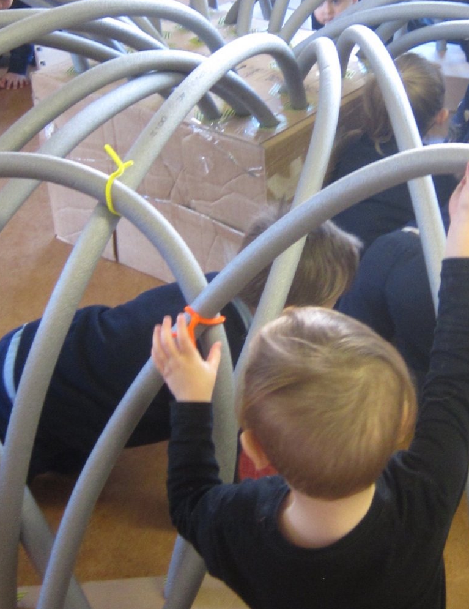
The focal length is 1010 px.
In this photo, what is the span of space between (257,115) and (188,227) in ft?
1.03

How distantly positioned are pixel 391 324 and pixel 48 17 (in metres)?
0.79

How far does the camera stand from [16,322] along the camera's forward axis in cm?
222

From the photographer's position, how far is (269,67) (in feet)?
7.44

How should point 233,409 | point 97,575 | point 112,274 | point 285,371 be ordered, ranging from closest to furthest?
point 285,371, point 233,409, point 97,575, point 112,274

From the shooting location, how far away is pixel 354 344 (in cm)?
88

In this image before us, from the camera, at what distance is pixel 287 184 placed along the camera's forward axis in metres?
2.04

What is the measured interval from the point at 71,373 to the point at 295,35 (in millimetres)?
1356

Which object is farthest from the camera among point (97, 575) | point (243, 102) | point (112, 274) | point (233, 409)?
point (112, 274)

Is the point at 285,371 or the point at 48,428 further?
the point at 48,428

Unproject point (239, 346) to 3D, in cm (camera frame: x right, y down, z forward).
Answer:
(1, 6, 150)

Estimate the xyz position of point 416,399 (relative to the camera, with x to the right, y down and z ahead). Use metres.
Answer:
(0.17, 0.09, 0.93)

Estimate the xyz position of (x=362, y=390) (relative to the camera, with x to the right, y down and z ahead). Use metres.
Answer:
(0.11, 0.07, 0.86)

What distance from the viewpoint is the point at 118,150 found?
2259mm

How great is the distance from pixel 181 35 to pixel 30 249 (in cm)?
64

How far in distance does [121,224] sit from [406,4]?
830 millimetres

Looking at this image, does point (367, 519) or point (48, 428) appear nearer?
point (367, 519)

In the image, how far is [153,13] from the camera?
5.18 ft

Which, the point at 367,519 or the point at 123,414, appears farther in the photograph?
the point at 123,414

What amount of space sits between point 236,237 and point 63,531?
0.99m

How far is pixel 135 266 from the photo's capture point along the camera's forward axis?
2.40 m

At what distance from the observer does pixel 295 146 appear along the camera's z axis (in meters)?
2.02

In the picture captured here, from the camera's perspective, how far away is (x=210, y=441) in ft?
3.45
